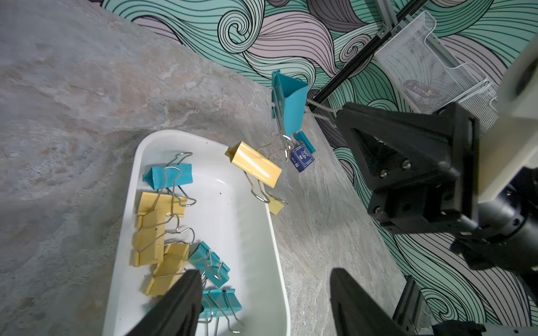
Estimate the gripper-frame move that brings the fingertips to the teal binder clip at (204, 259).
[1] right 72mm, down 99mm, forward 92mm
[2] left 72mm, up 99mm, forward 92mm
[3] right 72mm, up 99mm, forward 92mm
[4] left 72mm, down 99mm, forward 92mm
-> [4]
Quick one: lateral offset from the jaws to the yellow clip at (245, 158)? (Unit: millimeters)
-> Left 17mm.
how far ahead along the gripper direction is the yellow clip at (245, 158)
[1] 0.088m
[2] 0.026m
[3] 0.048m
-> [1]
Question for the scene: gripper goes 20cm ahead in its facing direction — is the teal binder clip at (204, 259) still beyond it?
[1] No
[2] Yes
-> [1]
